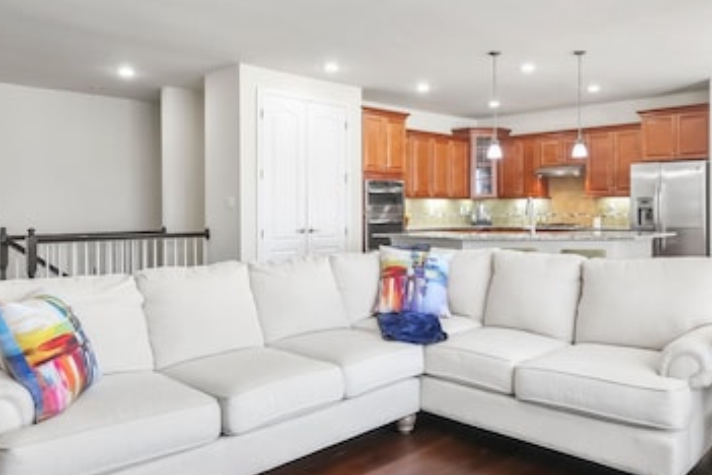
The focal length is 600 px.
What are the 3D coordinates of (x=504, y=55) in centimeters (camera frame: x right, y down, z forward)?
(142, -173, 560)

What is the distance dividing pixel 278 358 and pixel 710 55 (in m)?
5.06

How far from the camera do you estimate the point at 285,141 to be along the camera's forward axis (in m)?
6.42

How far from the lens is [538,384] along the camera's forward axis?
2.69 metres

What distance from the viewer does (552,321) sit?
327 centimetres

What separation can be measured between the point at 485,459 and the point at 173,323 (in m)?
1.61

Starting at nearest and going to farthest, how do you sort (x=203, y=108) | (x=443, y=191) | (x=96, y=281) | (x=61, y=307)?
(x=61, y=307), (x=96, y=281), (x=203, y=108), (x=443, y=191)

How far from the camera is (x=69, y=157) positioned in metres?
7.68

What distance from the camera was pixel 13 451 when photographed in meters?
1.97

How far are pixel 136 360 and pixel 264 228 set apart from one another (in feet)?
11.6

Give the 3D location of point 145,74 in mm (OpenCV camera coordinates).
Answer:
(-2243, -1761, 6567)

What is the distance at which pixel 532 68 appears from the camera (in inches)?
239

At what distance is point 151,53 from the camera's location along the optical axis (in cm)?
567

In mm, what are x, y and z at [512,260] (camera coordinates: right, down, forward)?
(943, 136, 3581)

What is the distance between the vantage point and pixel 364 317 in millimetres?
3721

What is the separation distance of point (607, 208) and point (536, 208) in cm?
106

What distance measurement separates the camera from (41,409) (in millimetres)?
2136

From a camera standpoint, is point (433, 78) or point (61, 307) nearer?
point (61, 307)

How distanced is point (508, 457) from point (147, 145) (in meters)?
6.89

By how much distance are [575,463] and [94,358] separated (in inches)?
85.2

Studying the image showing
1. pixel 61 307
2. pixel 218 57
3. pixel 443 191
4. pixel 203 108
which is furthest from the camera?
pixel 443 191

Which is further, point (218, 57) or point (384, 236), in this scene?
point (384, 236)

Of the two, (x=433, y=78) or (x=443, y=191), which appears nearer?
(x=433, y=78)
